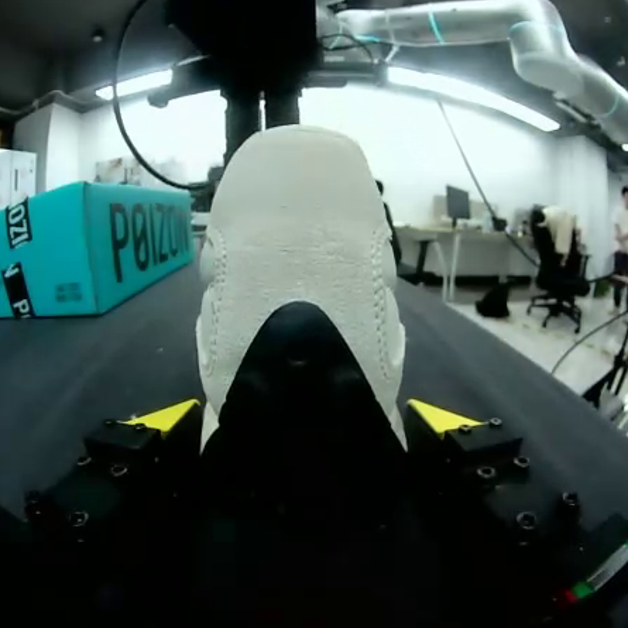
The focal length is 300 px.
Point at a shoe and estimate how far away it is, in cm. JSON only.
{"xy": [298, 230], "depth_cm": 8.7}
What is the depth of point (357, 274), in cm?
8.7
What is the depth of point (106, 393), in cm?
15.1
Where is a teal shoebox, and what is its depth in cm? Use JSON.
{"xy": [72, 250], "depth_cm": 26.0}
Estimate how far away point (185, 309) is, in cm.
31.1
